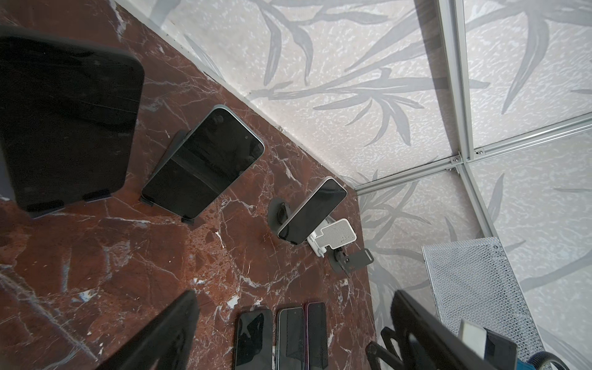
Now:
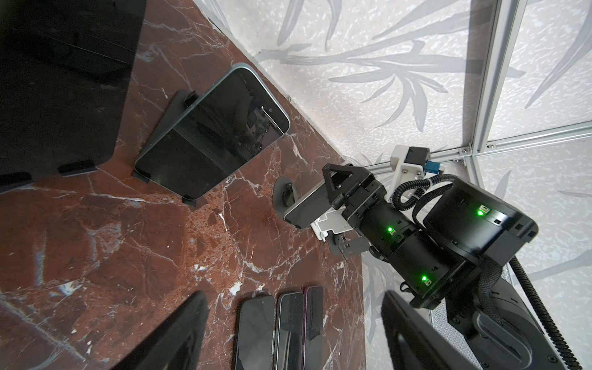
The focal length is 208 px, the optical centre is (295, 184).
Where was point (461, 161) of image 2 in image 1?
[454, 169]
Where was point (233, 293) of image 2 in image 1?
[231, 306]
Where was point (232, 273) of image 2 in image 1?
[230, 287]
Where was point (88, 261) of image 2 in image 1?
[102, 273]
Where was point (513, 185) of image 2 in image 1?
[509, 187]
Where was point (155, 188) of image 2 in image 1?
[159, 211]
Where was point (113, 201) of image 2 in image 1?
[124, 223]
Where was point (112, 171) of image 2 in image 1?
[123, 199]
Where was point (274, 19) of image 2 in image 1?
[258, 66]
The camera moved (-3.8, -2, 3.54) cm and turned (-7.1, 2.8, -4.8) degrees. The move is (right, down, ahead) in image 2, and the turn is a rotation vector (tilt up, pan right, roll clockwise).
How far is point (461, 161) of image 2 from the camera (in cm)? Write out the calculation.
Same point in image 1: (454, 169)
Lens distortion: small
With the camera's turn undone = (454, 169) rotated by (7.1, -2.8, 4.8) degrees = (442, 157)
Shift in x = 442 - 461 = -19 px
Pixels from centre = 442 - 295 = 147 px
Depth = (focal length * move right - pixels from centre * move ahead) / shift = (208 * (-3.8) - 147 * 3.54) / (-19) = (-790.4 - 520.38) / (-19) = -1310.78 / (-19) = 69.0 cm
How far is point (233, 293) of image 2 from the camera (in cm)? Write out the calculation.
Same point in image 1: (231, 306)
Lens distortion: small, but non-square pixels can throw off triangulation
Depth: about 29.5 cm
